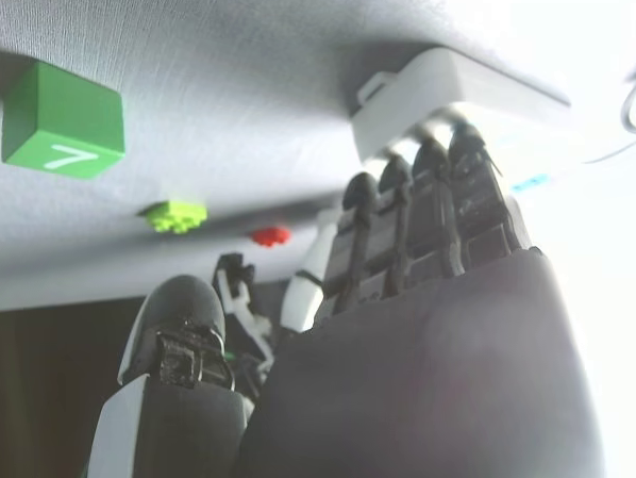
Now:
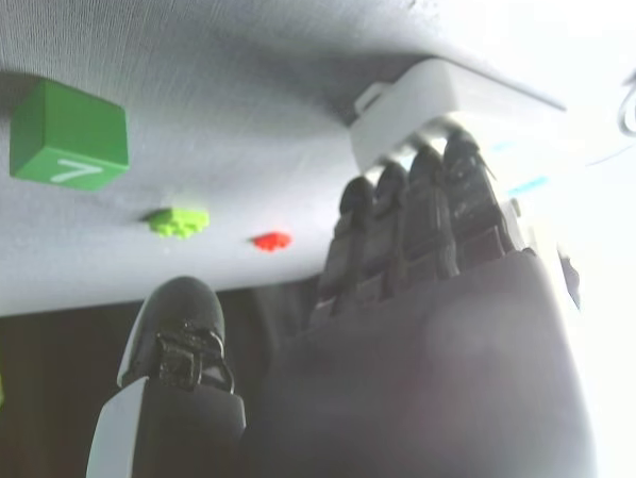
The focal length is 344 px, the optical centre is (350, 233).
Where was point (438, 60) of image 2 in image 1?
[444, 49]
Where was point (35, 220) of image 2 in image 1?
[29, 212]
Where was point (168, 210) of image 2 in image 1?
[165, 203]
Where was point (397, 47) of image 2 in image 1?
[402, 34]
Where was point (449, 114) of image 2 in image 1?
[454, 105]
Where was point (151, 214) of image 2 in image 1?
[148, 208]
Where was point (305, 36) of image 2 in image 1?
[308, 20]
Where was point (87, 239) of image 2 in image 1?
[83, 232]
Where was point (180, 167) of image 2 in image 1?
[178, 158]
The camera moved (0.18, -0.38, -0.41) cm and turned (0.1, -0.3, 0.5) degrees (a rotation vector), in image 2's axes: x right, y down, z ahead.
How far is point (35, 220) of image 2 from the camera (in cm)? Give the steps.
Same point in image 1: (29, 212)
Lens distortion: small
Without the rotation = (29, 212) rotated by (-0.1, 0.3, -0.5) degrees = (32, 215)
Disparity in y = 215 − 220 = -5 px, too small to triangulate
Estimated depth ≈ 24.9 cm
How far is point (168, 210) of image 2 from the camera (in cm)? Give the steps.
Same point in image 1: (165, 203)
Lens distortion: small
Without the rotation = (165, 203) rotated by (-0.1, 0.3, -0.5) degrees = (167, 205)
Disparity in y = 205 − 210 = -5 px, too small to triangulate
Estimated depth ≈ 27.9 cm
